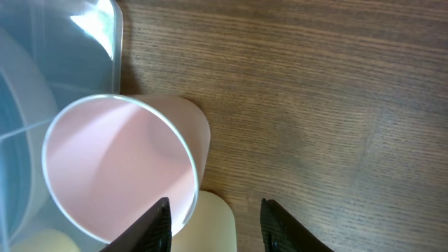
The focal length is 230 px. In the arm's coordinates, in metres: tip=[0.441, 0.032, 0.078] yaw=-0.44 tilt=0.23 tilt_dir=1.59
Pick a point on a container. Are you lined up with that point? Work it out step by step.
Container: pixel (61, 33)
Spot straight below the gripper: (234, 145)
Gap right in the picture ≈ -0.136 m
Gap up in the picture ≈ 0.085 m
Picture right, in the arm's axes = (cos(yaw), sin(yaw)) = (cos(-0.44), sin(-0.44)) = (0.905, -0.426)
Picture up, in the arm's axes = (-sin(yaw), cos(yaw)) = (0.426, 0.905)
Move = gap right * picture right + gap up * picture up = -0.136 * (0.905, -0.426) + 0.085 * (0.426, 0.905) = (-0.087, 0.135) m
New position = tip + move = (0.441, 0.032) + (-0.087, 0.135) = (0.354, 0.167) m
Length of the move = sqrt((-0.087)^2 + 0.135^2) = 0.161 m
Lined up (within 0.02 m)? 0.161 >= 0.02, so no
